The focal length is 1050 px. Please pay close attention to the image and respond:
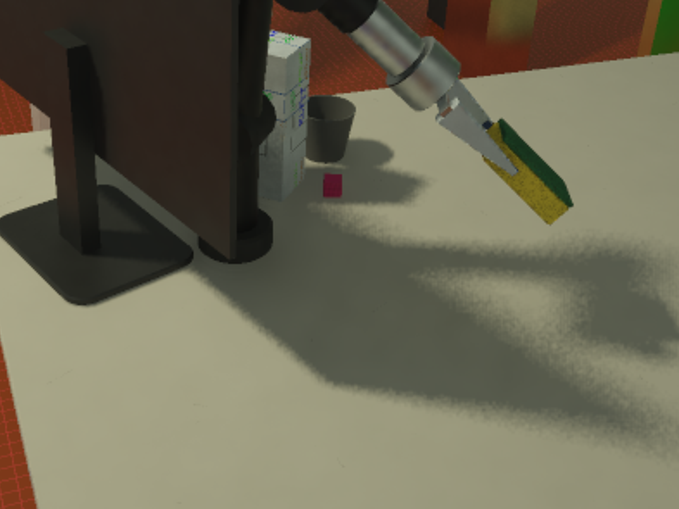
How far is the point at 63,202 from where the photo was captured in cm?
128.1

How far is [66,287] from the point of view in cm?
123.3

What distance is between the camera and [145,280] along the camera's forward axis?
4.139ft

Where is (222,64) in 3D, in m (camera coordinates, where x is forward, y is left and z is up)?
(0.958, 0.108, 0.174)

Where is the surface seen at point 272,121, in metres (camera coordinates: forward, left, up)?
(1.256, 0.081, 0.160)

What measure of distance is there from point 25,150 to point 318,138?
0.417 meters

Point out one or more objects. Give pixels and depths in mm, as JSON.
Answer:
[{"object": "cup", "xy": [327, 135], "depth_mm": 1492}, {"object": "monitor", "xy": [109, 38], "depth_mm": 1109}, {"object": "sponge", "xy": [529, 175], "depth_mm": 1126}]

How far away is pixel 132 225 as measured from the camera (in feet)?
4.421

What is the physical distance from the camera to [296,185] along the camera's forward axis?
146.4cm

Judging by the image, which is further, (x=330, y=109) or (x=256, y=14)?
(x=330, y=109)

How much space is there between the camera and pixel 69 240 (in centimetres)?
130.3

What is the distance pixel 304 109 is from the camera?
141.5cm

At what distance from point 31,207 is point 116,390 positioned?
1.201ft

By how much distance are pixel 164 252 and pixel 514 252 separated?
44.5cm

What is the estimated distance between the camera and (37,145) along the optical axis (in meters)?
1.522

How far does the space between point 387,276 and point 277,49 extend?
32.3 cm
